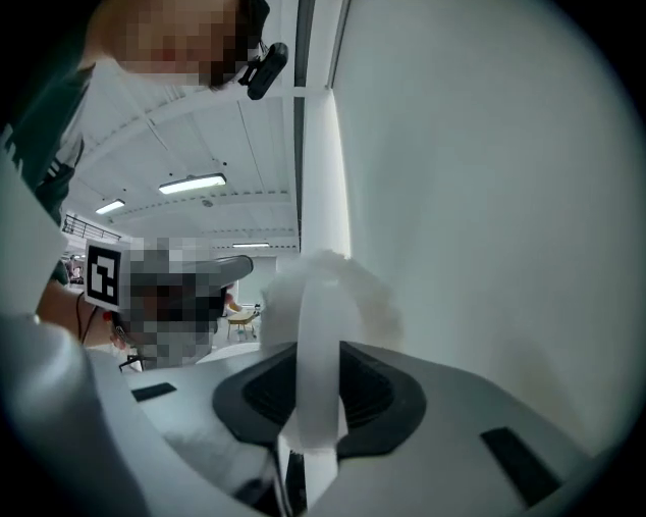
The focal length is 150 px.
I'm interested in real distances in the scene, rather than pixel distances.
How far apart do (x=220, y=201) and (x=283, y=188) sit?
4.154 ft

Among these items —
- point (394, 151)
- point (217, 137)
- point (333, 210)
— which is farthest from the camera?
point (217, 137)

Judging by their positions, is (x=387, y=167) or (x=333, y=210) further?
(x=333, y=210)

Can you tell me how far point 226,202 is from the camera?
8.453ft

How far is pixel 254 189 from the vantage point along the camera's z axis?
2509 millimetres

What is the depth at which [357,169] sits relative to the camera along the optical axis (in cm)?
47.0

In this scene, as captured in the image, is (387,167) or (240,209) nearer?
(387,167)

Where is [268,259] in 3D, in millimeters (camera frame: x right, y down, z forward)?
(-2343, 39, 6446)

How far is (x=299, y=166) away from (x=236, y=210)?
6.494ft

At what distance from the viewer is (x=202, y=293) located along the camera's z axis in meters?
0.14

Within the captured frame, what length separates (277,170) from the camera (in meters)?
2.14

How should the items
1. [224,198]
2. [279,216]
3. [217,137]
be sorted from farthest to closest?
1. [279,216]
2. [224,198]
3. [217,137]

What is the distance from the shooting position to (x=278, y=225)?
13.758 feet

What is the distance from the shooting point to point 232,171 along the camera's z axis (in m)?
2.02

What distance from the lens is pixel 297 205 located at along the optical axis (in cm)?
287.8

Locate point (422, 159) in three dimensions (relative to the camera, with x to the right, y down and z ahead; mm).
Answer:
(143, -143, 180)

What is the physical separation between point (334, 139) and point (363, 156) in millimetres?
435

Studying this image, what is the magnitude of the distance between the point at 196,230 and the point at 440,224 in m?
5.50

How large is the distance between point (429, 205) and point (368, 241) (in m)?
0.23

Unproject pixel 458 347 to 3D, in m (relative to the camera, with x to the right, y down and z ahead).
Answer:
(0.153, 0.099, 0.126)

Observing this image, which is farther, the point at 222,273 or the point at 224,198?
the point at 224,198

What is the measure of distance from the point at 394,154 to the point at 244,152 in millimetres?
2241

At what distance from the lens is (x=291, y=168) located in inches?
74.75
